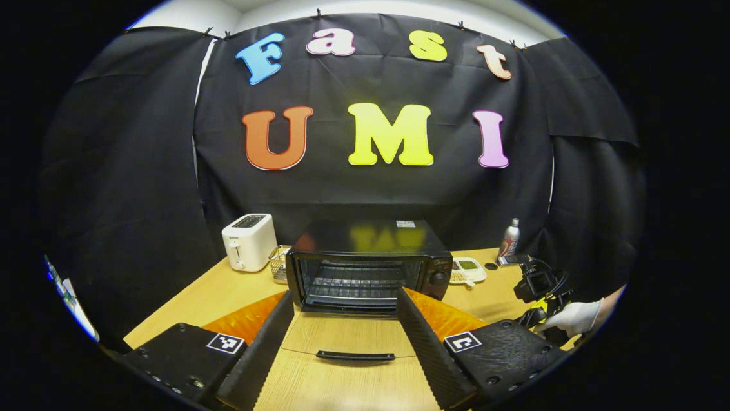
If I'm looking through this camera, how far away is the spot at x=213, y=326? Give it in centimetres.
6.8cm
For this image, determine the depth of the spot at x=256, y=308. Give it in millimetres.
100mm
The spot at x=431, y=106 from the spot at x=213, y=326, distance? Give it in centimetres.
90.9cm
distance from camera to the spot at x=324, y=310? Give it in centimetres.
38.7cm
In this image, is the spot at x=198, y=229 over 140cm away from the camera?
no
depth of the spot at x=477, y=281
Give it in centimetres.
48.3cm
